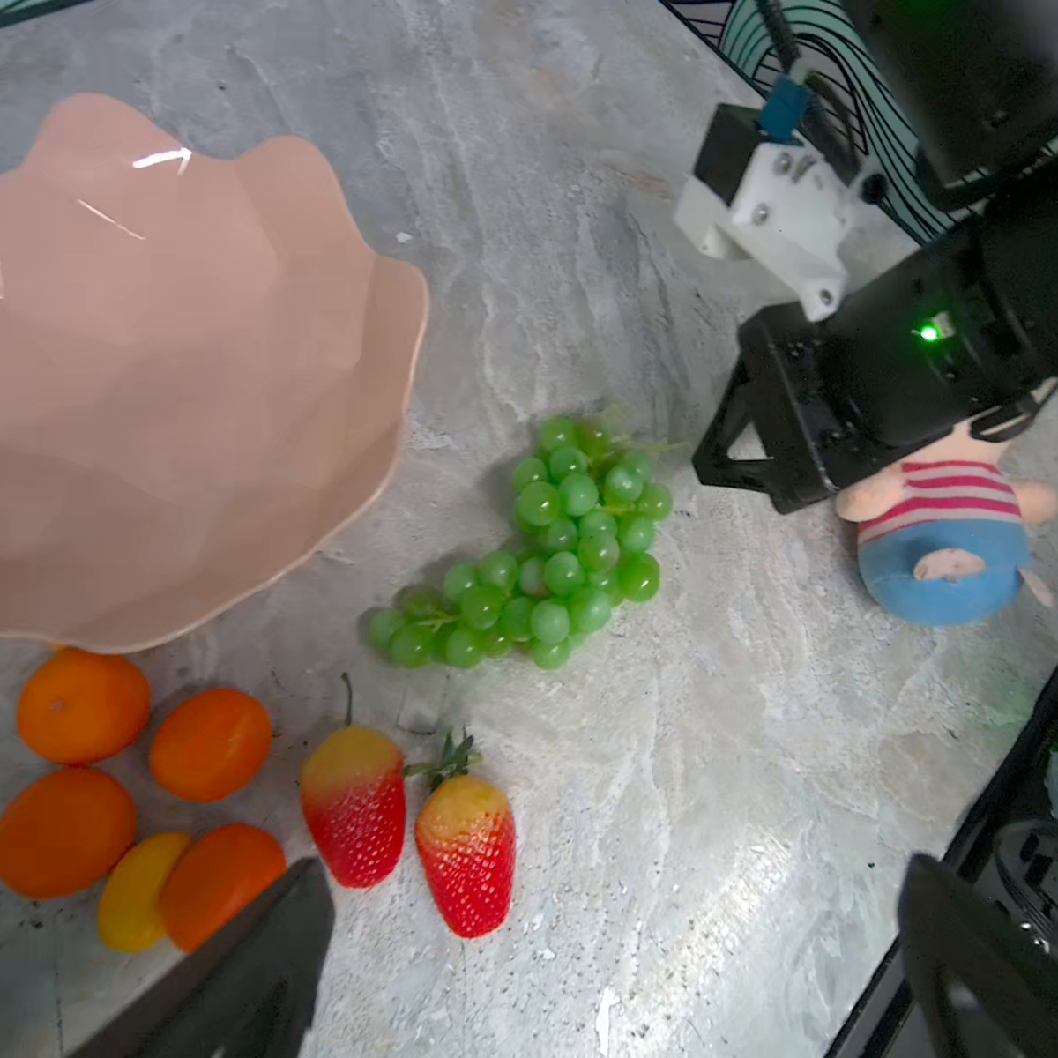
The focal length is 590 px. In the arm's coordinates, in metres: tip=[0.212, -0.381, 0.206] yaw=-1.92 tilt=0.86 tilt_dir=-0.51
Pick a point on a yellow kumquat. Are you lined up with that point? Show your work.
Yellow kumquat: at (136, 889)
Spot straight below the gripper: (533, 828)
Offset right in the image: about -0.150 m
Offset up in the image: about -0.015 m
Image right, in the arm's axes = (cos(yaw), sin(yaw)) = (cos(-1.92), sin(-1.92)) = (-0.342, -0.940)
Image up, in the arm's axes = (-sin(yaw), cos(yaw)) = (0.940, -0.342)
Move = offset right * image right + offset up * image up = -0.150 * (-0.342, -0.940) + (-0.015) * (0.940, -0.342) = (0.037, 0.146) m
Goal = tip + move = (0.212, -0.381) + (0.037, 0.146) = (0.249, -0.235) m
Distance to move = sqrt(0.037^2 + 0.146^2) = 0.151 m
Lined up (within 0.02 m)? 0.151 >= 0.02, so no
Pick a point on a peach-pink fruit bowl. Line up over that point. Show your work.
Peach-pink fruit bowl: at (85, 366)
Spot straight below the gripper: (533, 828)
Offset right in the image: about -0.230 m
Offset up in the image: about 0.202 m
Image right, in the arm's axes = (cos(yaw), sin(yaw)) = (cos(-1.92), sin(-1.92)) = (-0.342, -0.940)
Image up, in the arm's axes = (-sin(yaw), cos(yaw)) = (0.940, -0.342)
Move = offset right * image right + offset up * image up = -0.230 * (-0.342, -0.940) + 0.202 * (0.940, -0.342) = (0.269, 0.147) m
Goal = tip + move = (0.212, -0.381) + (0.269, 0.147) = (0.481, -0.234) m
Distance to move = sqrt(0.269^2 + 0.147^2) = 0.307 m
Lined up to begin with (within 0.02 m)? 0.307 >= 0.02, so no
